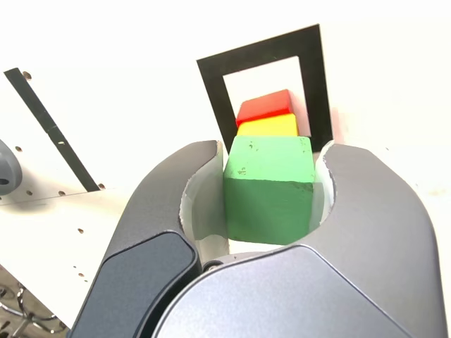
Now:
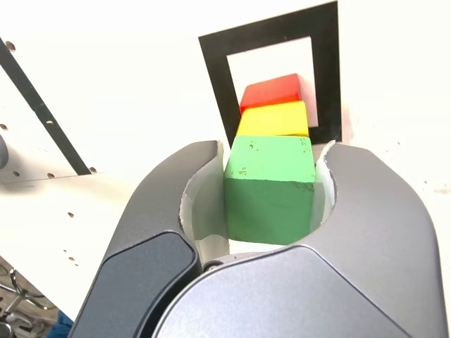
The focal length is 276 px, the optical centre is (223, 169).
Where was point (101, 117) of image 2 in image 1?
[109, 137]
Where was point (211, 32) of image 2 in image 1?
[207, 55]
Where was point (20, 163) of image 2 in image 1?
[32, 182]
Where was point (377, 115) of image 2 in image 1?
[364, 123]
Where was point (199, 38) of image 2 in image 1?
[197, 61]
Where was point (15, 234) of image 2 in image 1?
[26, 252]
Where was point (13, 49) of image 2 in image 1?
[29, 78]
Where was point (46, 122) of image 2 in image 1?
[58, 143]
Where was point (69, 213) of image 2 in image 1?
[79, 229]
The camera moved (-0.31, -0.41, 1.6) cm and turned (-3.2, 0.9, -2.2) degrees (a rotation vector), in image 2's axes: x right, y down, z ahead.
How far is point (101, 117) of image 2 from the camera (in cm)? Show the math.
Same point in image 1: (109, 137)
Lens distortion: small
Corrected for the turn = (109, 137) rotated by (3.2, -0.9, 2.2) degrees = (105, 116)
Disparity in x = 105 - 101 = 4 px, too small to triangulate
Depth ≈ 26.6 cm
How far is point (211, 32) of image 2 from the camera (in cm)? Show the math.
Same point in image 1: (207, 55)
Lens distortion: small
Corrected for the turn = (207, 55) rotated by (3.2, -0.9, 2.2) degrees = (207, 36)
Disparity in x = 207 - 211 = -4 px, too small to triangulate
Depth ≈ 20.1 cm
